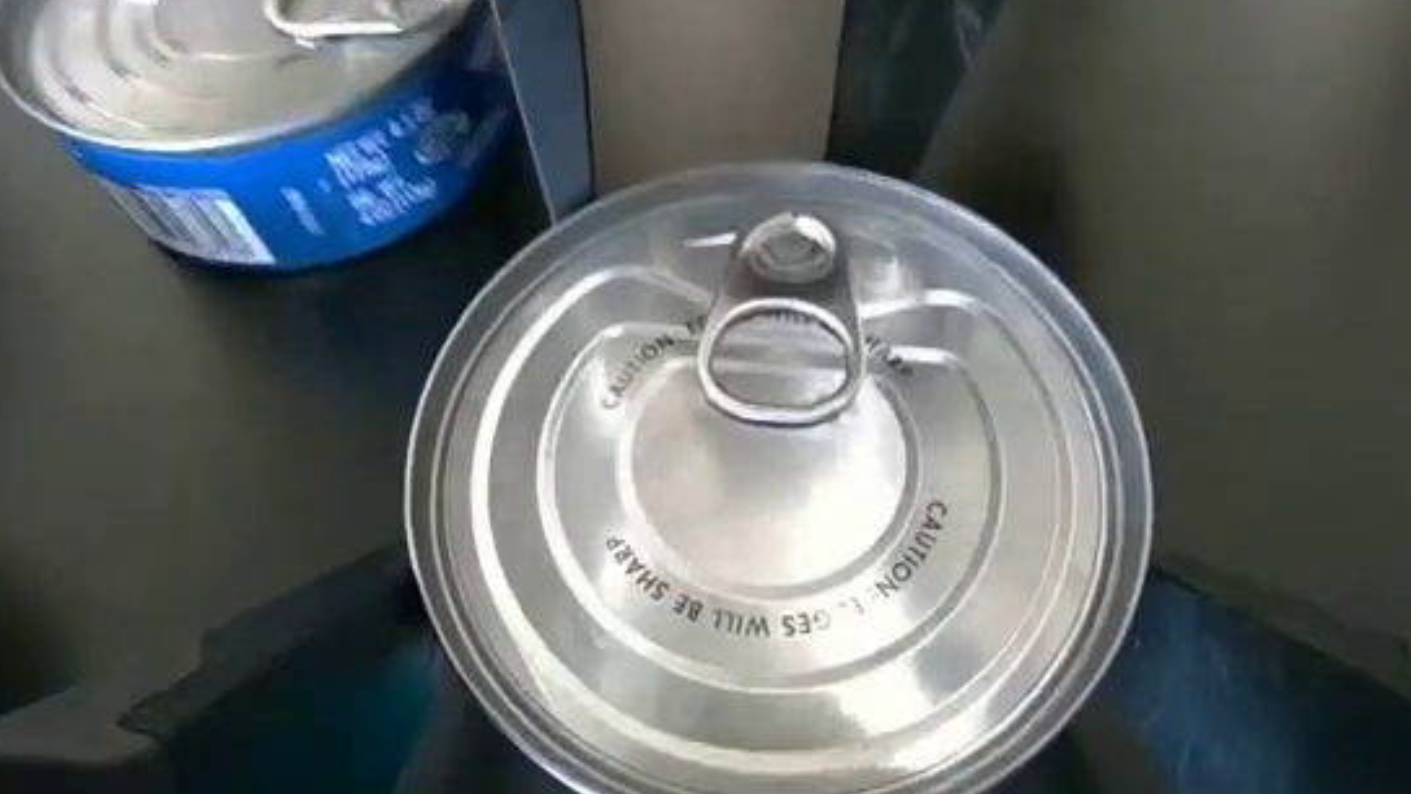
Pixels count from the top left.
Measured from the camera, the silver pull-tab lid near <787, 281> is ten centimetres away.
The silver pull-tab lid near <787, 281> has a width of two centimetres.
